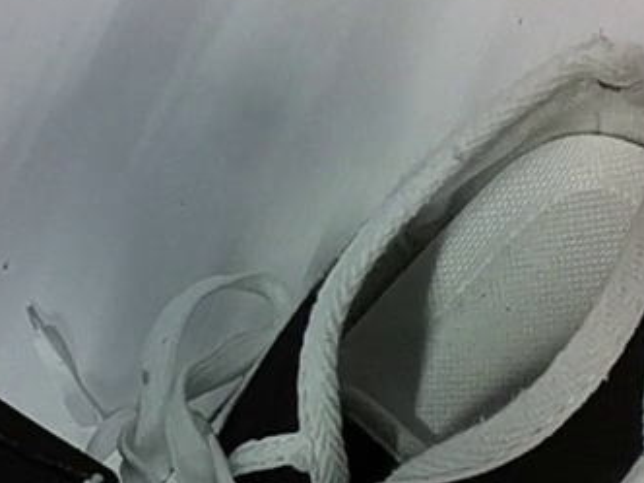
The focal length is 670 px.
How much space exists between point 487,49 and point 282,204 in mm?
83

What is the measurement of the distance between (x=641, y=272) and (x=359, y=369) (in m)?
0.07

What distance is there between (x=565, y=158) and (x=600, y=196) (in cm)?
1.1

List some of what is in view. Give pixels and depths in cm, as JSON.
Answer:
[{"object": "shoe", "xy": [580, 482], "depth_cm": 9.4}]

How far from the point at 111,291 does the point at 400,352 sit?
0.473ft

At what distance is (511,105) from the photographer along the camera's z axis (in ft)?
0.31

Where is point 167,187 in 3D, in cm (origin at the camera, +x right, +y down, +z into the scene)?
(-5.9, -2.1, 25.1)

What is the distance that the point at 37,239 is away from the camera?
0.29 metres

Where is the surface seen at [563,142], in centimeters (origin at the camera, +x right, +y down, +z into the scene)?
(5.1, -2.1, 13.3)

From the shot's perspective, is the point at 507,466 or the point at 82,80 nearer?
the point at 507,466

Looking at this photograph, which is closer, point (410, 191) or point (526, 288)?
point (410, 191)

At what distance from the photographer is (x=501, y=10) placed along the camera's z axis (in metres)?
0.20

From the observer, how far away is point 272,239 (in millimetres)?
217

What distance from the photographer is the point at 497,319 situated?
138 millimetres

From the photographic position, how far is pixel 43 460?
0.390 ft

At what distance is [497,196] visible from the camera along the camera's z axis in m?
0.14

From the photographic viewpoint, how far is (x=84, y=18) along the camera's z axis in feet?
1.08

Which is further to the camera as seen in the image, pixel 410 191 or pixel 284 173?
pixel 284 173
